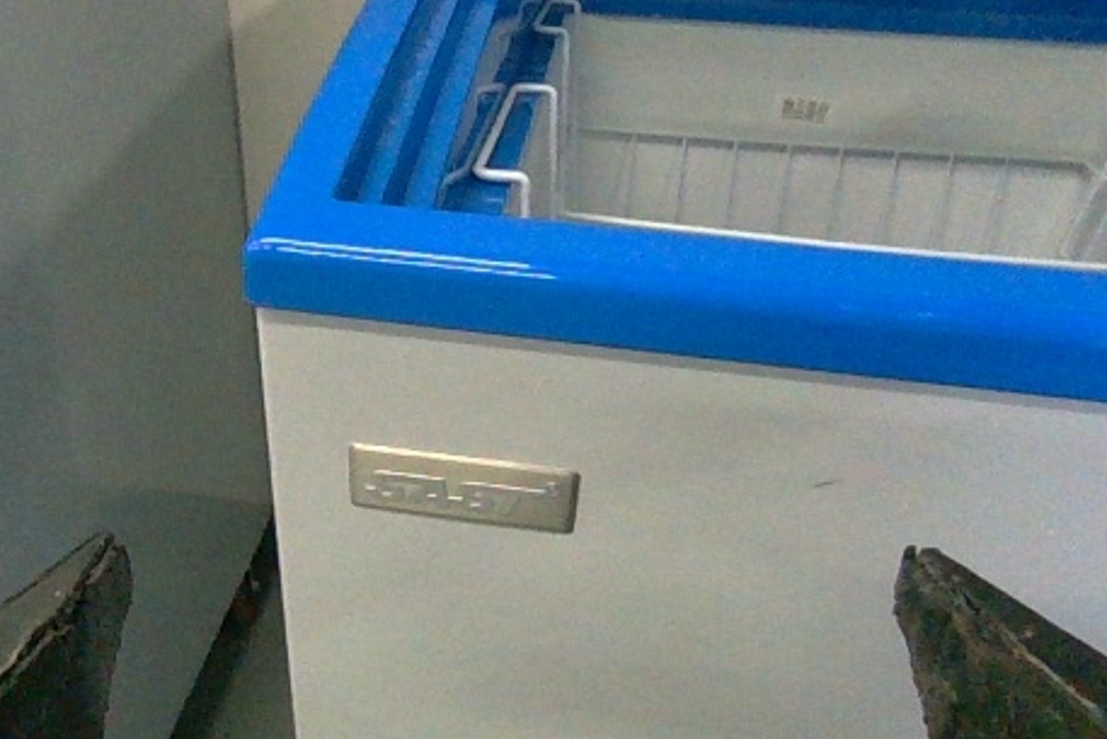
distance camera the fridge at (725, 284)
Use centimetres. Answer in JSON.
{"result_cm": 25.4}
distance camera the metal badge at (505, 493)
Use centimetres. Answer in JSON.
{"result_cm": 30.5}
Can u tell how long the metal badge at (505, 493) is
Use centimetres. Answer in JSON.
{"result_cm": 7.2}
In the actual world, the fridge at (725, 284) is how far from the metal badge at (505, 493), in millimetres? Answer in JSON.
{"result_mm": 96}
